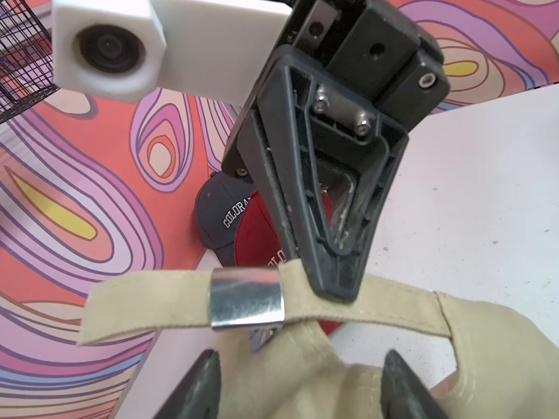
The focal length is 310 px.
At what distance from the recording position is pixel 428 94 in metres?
0.13

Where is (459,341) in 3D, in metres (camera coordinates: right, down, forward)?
(0.065, 0.044, 0.113)

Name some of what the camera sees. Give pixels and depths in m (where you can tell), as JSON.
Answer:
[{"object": "shiny metal slide buckle", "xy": [247, 303], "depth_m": 0.093}, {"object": "tan fabric strap", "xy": [146, 303], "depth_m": 0.092}, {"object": "floppy beige cotton baseball cap", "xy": [502, 375]}]

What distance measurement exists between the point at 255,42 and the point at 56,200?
50.2cm

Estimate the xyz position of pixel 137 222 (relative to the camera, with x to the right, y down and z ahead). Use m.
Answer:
(-0.263, 0.021, 0.606)

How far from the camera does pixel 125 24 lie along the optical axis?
98 mm

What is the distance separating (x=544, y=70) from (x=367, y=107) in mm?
670

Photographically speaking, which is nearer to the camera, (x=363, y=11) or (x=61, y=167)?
(x=363, y=11)

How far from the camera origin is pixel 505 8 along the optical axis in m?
0.51

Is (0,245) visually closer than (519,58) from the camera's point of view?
Yes

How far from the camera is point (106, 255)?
0.56 meters

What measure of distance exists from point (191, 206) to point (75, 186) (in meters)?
0.23

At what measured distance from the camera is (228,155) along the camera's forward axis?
0.16 metres

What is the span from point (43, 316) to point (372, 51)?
1.803 ft

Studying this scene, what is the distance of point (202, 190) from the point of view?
0.63 meters

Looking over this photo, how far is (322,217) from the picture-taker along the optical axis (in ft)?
0.34

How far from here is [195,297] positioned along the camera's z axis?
0.09m
